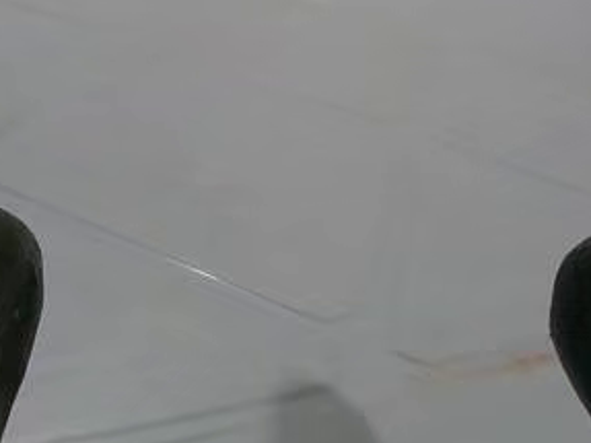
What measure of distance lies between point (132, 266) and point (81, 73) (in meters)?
0.117

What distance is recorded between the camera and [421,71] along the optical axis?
345mm

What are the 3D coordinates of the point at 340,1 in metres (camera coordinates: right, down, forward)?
(0.023, -0.109, 0.413)

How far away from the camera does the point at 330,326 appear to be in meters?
0.191

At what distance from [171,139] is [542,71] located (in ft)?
0.611

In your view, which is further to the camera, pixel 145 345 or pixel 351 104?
pixel 351 104

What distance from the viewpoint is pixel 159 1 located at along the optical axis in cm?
37.1

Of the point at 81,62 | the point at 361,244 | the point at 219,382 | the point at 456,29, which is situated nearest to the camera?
the point at 219,382

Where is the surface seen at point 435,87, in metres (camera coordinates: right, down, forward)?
(0.055, -0.053, 0.331)

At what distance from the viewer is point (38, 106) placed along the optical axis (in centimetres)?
26.3

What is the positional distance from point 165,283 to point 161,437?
48mm

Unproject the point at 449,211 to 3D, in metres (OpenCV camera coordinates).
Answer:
(0.045, -0.003, 0.247)

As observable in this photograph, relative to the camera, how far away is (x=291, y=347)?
0.183 m

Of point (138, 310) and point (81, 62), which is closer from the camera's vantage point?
point (138, 310)

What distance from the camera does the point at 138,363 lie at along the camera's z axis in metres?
0.170

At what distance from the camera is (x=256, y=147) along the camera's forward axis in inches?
10.29

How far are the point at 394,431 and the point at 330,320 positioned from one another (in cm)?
3.4

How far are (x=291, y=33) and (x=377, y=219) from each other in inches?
5.97

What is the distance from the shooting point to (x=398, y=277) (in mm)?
213

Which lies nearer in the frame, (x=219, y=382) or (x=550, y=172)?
(x=219, y=382)

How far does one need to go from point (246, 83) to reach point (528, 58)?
5.68 inches

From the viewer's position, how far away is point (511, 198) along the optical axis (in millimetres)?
260

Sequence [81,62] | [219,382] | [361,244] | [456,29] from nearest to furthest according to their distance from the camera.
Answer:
[219,382] → [361,244] → [81,62] → [456,29]
